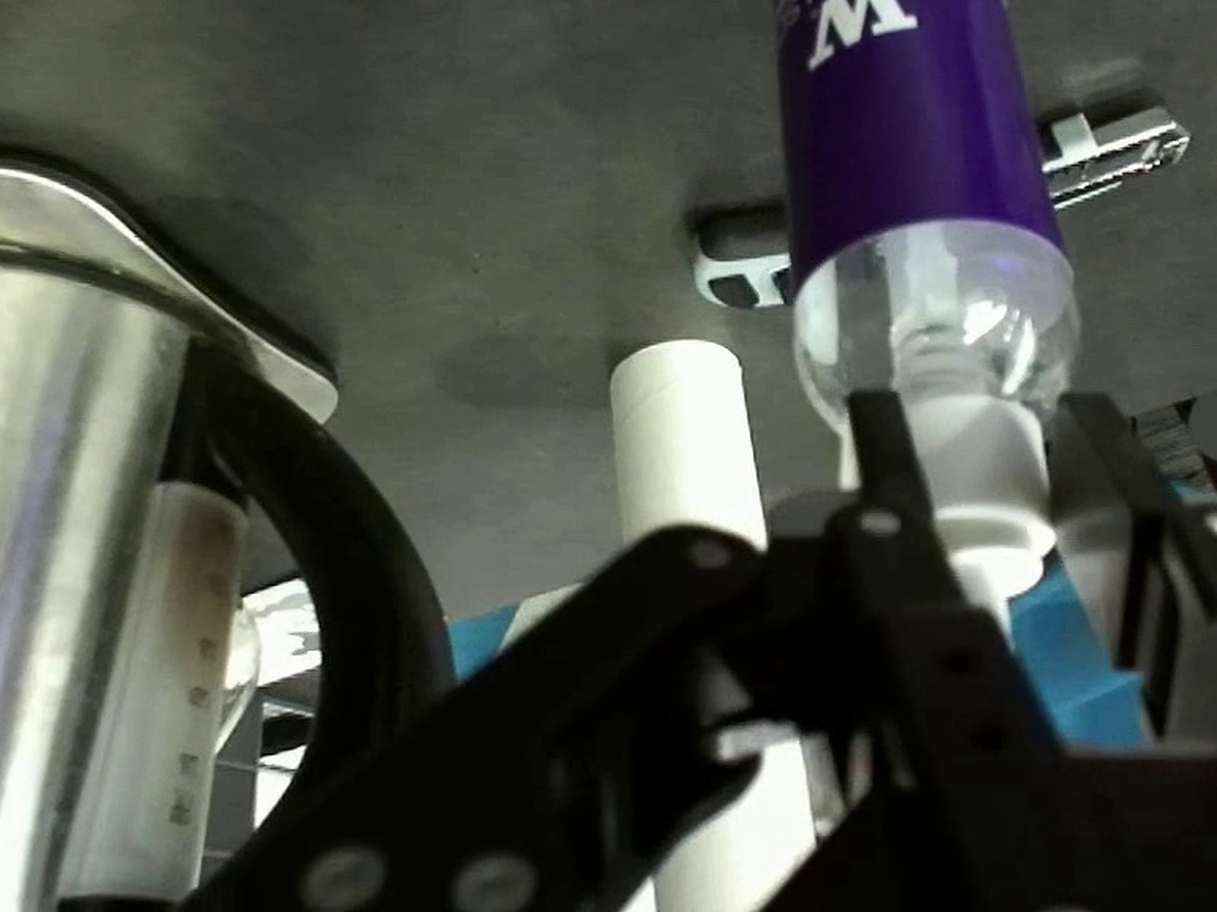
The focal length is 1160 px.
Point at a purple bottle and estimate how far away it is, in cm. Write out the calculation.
Position in the image: (925, 244)
Endpoints: (789, 195), (1043, 180)
Size in the image = √((1043 - 789)² + (195 - 180)²) = 254 px
True size ≈ 4.3 cm
Depth = focal length × true size / size in the image = 1160 × 4.3 / 254 = 19.6 cm
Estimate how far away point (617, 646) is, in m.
0.103
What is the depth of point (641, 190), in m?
0.366
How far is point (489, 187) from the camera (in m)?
0.353
